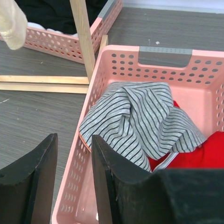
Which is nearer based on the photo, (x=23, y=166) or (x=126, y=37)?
(x=23, y=166)

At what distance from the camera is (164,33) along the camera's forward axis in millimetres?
472

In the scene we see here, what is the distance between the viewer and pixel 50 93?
1.356 feet

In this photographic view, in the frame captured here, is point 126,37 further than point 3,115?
Yes

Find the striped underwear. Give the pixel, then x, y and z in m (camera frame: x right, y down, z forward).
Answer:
[139,121], at (0.034, 0.012, 0.269)

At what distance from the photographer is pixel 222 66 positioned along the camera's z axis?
0.343 meters

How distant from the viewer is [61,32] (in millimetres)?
408

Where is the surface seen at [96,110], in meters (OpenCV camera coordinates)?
(-0.020, -0.001, 0.261)

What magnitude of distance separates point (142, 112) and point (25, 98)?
0.867 ft

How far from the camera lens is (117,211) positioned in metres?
0.062

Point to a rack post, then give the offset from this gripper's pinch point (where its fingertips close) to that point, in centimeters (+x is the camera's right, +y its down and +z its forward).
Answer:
(81, 42), offset (-1.3, -11.6, 13.1)

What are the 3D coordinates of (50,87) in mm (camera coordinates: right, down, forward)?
(-125, -49, 394)

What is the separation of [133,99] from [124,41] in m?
0.256

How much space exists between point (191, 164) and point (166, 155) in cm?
3.2

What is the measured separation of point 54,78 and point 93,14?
17.5 cm

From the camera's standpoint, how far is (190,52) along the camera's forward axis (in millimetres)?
337

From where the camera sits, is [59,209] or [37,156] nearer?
[37,156]

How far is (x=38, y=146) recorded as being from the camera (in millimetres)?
110

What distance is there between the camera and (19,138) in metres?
0.369
